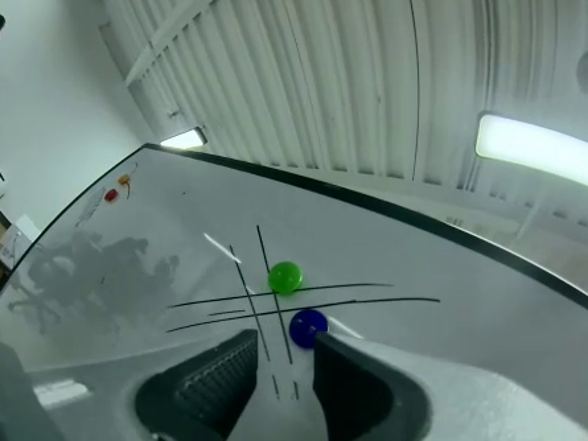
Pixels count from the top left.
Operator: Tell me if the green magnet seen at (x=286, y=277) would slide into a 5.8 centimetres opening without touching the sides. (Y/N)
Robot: Y
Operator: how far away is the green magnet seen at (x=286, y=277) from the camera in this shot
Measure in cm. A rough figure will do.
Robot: 17 centimetres
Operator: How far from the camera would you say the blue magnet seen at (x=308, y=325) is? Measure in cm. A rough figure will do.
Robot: 14 centimetres
